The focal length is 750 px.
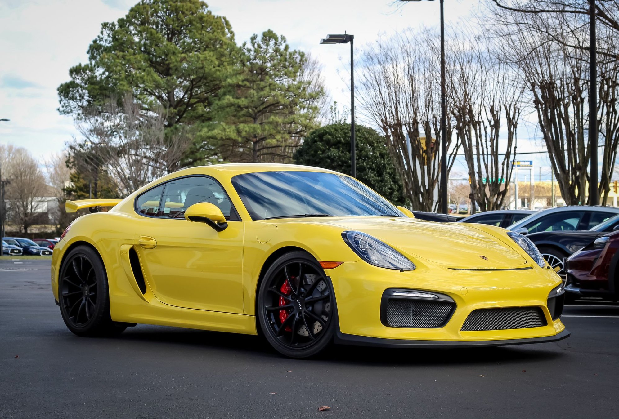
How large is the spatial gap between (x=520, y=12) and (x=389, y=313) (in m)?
14.3

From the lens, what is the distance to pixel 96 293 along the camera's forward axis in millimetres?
6547

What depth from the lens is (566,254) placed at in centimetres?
1132

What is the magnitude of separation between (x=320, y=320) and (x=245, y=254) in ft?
2.71

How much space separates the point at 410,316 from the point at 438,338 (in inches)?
8.6

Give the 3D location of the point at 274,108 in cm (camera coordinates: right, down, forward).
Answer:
(-206, -589, 4378)

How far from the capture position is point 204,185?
615cm

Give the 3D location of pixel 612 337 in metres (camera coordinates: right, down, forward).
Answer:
(2.58, 1.09, 6.40)

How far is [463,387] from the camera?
4.23m

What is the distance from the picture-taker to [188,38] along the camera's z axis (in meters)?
47.4

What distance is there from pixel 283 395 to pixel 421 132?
91.8 feet

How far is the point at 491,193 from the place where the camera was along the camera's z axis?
2770 centimetres

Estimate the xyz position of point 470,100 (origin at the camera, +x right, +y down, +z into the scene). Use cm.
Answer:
(557, -377, 2605)

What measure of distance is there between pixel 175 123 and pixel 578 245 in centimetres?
3576

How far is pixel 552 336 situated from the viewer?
201 inches

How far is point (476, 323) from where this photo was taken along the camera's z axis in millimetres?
4824

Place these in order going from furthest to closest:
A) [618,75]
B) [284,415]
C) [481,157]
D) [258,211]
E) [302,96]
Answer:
[302,96] → [481,157] → [618,75] → [258,211] → [284,415]

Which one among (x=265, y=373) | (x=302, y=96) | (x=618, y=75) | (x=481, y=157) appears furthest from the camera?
(x=302, y=96)

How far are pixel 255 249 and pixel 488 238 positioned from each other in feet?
5.68

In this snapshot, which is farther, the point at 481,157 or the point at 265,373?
the point at 481,157

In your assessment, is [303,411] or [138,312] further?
[138,312]

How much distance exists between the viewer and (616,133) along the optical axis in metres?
22.3

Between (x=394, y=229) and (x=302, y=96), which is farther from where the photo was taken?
(x=302, y=96)
